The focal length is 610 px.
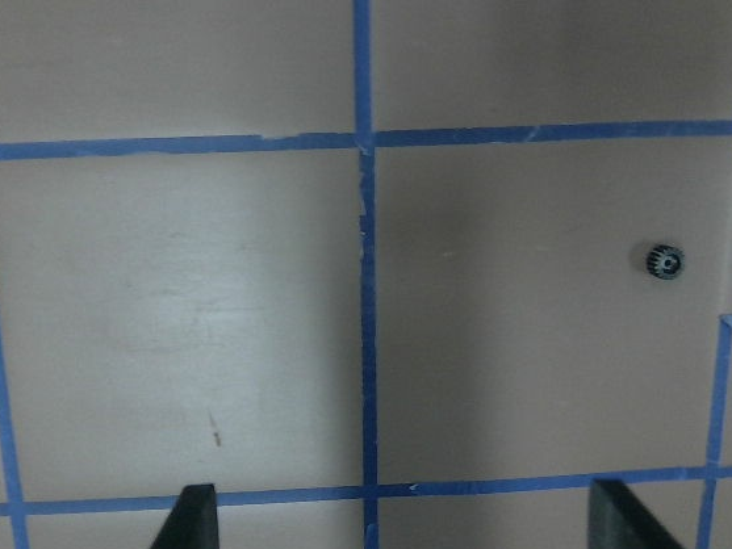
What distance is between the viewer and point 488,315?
40.4cm

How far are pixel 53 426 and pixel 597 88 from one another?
412 mm

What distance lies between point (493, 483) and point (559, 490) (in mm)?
47

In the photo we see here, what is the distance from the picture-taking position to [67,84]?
35.9 centimetres

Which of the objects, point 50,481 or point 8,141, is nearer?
point 8,141

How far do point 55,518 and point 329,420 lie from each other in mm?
201

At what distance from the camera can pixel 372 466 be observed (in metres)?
0.421

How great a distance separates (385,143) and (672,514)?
0.334 m

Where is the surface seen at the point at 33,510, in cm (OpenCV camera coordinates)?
(-22.8, 16.2, 41.2)

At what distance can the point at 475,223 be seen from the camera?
39.1 cm

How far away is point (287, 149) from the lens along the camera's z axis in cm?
37.5

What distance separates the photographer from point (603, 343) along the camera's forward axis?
413 millimetres

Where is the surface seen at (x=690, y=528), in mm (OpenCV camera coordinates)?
(235, 184, 445)

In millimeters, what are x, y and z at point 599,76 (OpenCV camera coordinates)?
(143, -121, 377)

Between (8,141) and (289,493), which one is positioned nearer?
(8,141)

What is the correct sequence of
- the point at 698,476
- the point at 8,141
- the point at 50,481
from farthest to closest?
the point at 698,476, the point at 50,481, the point at 8,141

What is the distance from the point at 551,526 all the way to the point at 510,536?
1.18 inches

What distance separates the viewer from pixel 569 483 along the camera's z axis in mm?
432

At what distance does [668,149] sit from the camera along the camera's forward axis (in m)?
0.389

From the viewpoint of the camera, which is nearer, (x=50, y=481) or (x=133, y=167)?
(x=133, y=167)

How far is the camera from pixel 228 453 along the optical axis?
41.3 centimetres

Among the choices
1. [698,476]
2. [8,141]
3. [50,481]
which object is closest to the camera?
[8,141]
